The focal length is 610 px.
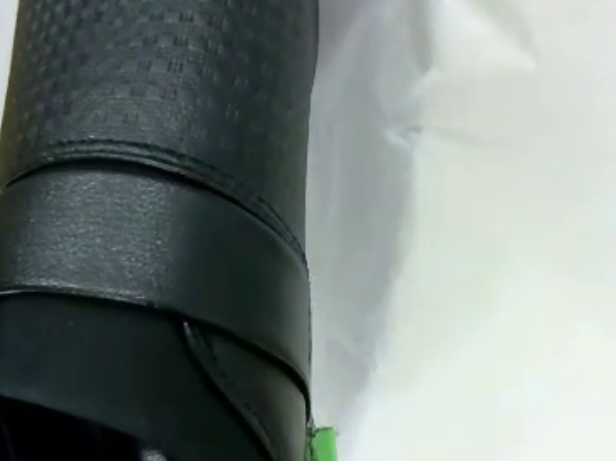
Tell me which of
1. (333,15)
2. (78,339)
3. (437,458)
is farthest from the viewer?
(437,458)

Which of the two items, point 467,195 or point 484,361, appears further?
point 484,361

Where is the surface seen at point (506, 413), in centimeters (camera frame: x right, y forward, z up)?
(9.4, 27.0, -8.6)

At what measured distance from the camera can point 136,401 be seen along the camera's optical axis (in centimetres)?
8.1

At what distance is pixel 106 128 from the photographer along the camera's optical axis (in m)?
0.10

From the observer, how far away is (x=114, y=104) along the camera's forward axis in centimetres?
9.7

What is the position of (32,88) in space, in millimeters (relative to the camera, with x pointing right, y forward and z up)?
(-51, 103, 27)

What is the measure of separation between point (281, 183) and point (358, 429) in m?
0.15

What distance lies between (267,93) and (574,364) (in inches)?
9.59

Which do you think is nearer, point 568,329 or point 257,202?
point 257,202

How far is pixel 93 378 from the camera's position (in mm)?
81

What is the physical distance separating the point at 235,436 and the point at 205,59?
0.208 ft

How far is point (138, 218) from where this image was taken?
0.09 m

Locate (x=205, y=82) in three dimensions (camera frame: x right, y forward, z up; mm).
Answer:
(-18, 102, 26)

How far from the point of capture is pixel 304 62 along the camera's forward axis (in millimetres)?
123

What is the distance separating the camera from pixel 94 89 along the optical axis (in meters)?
0.10

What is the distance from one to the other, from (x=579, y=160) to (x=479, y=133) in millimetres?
55

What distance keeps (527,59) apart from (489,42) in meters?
0.02

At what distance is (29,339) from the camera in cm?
8.3

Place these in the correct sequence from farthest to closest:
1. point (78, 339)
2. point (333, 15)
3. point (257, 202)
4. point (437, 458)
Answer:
1. point (437, 458)
2. point (333, 15)
3. point (257, 202)
4. point (78, 339)

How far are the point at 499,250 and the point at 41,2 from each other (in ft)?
0.59

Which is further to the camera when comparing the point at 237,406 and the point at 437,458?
the point at 437,458

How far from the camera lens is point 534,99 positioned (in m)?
0.20
